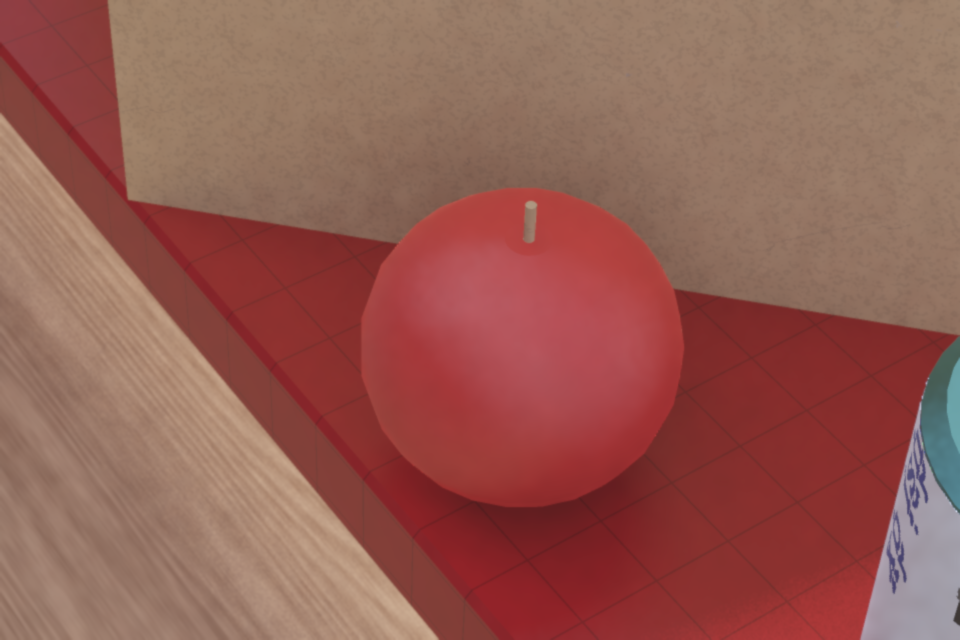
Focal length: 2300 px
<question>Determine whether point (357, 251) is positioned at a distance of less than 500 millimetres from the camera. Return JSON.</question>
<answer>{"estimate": false}</answer>
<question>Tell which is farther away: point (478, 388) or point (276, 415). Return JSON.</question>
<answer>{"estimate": "point (276, 415)"}</answer>
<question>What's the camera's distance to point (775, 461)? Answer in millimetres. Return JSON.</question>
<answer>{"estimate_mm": 555}</answer>
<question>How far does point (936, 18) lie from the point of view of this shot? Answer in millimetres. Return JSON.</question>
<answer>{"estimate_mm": 520}</answer>
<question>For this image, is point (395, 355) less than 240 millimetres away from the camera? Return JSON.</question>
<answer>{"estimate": false}</answer>
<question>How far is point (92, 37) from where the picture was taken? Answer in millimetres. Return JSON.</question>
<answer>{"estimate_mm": 659}</answer>
